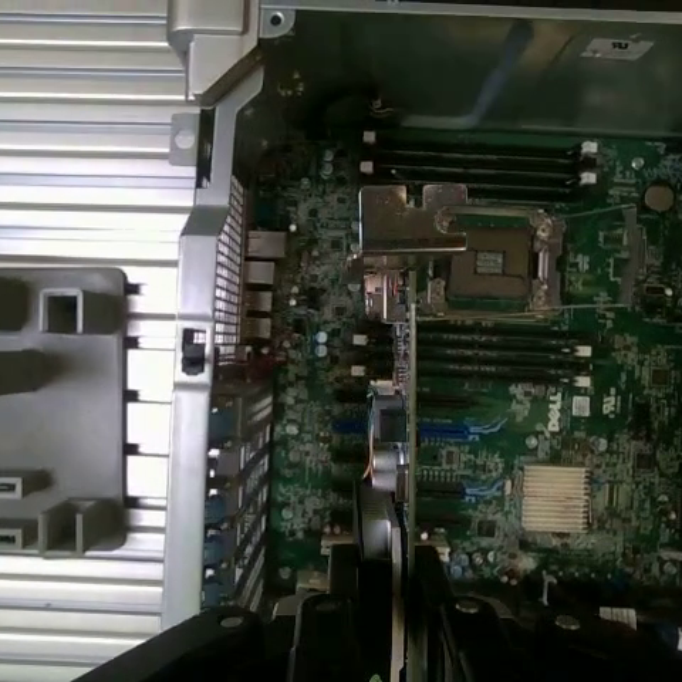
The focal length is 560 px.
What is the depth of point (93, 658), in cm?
40.4
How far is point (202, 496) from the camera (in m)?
0.233
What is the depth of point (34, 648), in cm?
40.6
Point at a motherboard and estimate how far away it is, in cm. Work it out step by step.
Position in the image: (557, 313)
Edge pixels: (475, 134), (481, 580)
Size in the image = √((481 - 475)² + (580 - 134)²) = 446 px
Physical size ≈ 30.5 cm
Depth = focal length × physical size / size in the image = 560 × 30.5 / 446 = 38.3 cm
